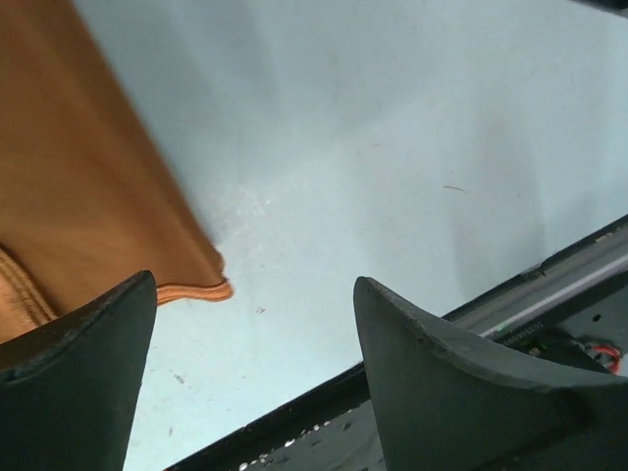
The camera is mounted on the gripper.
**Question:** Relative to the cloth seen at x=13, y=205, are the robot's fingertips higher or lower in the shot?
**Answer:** Lower

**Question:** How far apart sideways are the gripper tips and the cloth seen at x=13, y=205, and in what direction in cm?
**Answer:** Left by 9.3 cm

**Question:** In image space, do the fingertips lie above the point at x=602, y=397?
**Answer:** Yes

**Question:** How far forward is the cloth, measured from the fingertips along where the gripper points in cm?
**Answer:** Around 3.2 cm

